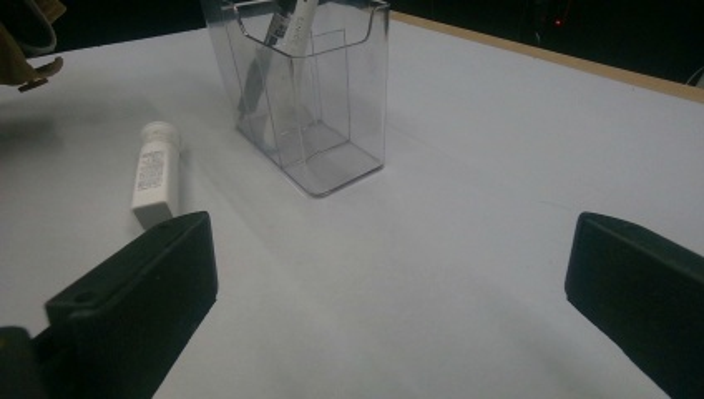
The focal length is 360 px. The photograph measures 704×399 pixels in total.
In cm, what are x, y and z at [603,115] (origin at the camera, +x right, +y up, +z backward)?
(21.3, 7.2, -30.1)

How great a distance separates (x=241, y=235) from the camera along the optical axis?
200 millimetres

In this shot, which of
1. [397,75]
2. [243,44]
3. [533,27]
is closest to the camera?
[243,44]

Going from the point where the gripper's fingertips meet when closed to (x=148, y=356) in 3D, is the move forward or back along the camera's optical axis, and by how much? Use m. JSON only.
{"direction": "back", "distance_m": 0.054}

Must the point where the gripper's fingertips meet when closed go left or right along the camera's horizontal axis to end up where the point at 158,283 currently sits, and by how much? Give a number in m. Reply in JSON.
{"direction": "left", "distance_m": 0.041}

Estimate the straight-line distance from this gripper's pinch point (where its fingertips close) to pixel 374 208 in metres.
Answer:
0.10

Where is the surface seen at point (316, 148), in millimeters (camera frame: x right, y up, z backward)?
(-19, 29, -204)

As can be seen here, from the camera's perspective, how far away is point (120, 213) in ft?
0.71

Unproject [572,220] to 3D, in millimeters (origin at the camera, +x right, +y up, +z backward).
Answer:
(128, -11, -207)

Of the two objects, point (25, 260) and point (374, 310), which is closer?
point (374, 310)

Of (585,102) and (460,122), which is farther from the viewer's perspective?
(585,102)

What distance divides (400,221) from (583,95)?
247mm

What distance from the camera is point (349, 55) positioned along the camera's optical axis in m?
0.18

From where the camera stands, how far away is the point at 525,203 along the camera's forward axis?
0.715 feet

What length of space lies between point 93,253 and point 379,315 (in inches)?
6.10

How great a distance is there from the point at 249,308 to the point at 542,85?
33.6 centimetres

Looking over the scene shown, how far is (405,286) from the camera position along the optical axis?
0.565 ft

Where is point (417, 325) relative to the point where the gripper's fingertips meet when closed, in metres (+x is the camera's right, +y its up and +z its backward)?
(0.020, -0.046, -0.044)

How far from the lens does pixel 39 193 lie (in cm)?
23.3

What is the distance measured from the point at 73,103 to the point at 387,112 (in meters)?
0.29

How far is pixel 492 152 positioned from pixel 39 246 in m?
0.29

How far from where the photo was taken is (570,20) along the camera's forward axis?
1782 millimetres

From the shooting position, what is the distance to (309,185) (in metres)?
0.22

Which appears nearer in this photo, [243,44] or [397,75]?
[243,44]

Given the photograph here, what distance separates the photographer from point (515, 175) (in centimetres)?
24.0

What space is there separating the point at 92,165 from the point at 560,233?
0.31m

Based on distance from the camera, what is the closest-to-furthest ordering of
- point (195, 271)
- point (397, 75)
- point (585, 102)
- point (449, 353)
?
point (195, 271)
point (449, 353)
point (585, 102)
point (397, 75)
